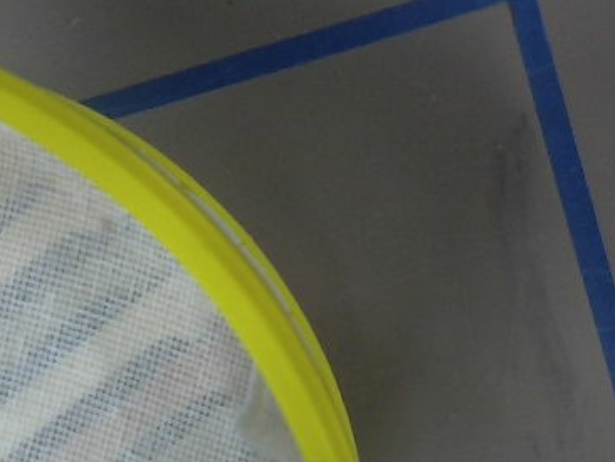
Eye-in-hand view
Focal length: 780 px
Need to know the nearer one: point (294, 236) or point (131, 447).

point (131, 447)

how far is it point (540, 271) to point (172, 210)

188 mm

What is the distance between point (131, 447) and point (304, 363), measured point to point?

61 mm

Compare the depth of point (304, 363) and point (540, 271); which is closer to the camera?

point (304, 363)

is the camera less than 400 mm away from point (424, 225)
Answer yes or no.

yes

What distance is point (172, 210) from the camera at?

111 mm

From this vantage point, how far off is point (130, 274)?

152 mm

